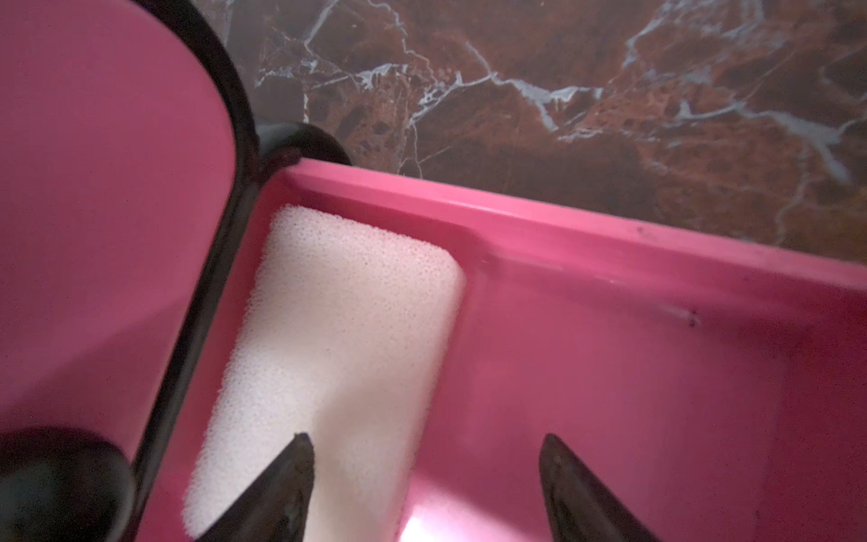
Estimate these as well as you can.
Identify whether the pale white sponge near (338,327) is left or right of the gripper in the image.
left

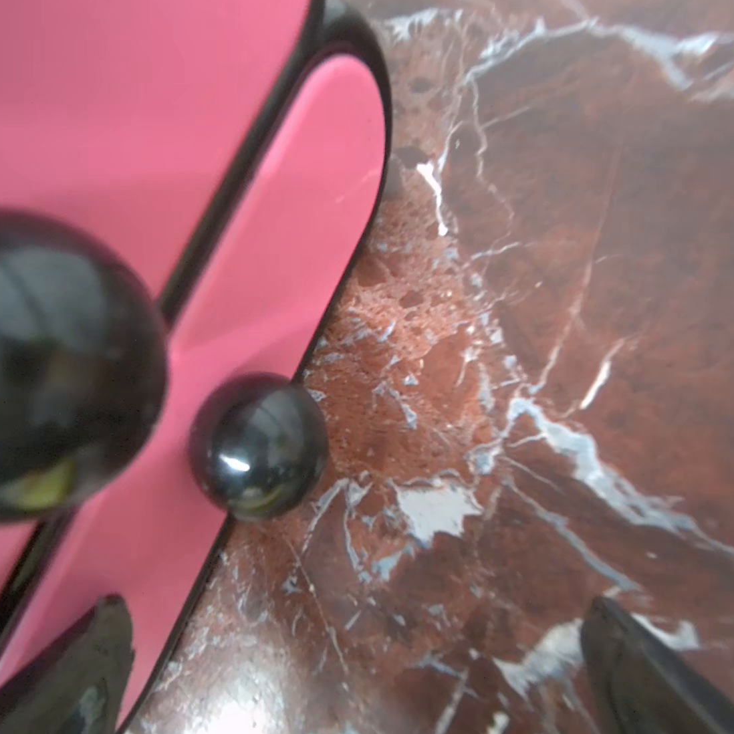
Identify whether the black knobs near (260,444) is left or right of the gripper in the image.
left

